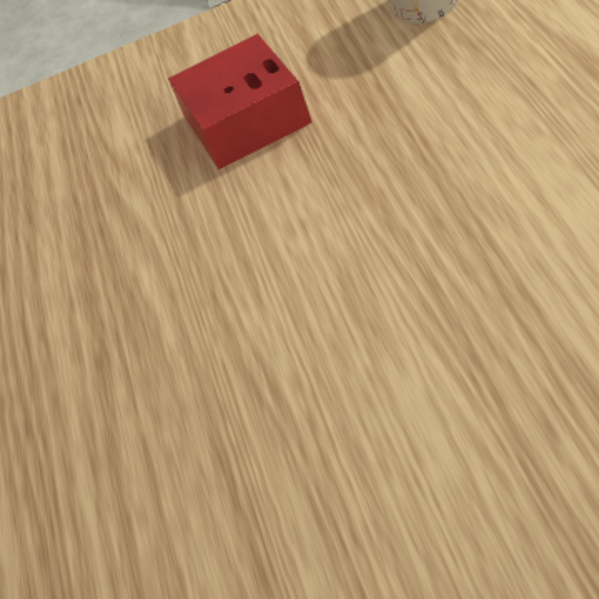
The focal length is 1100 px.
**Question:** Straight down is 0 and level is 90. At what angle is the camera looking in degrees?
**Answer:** 45 deg

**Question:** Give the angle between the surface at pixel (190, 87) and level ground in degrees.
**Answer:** 0 deg

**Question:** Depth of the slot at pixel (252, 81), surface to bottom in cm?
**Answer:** 1 centimetre

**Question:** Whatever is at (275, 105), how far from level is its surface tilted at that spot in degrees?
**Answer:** 89 deg

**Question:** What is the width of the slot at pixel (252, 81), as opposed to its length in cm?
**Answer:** 1 centimetre

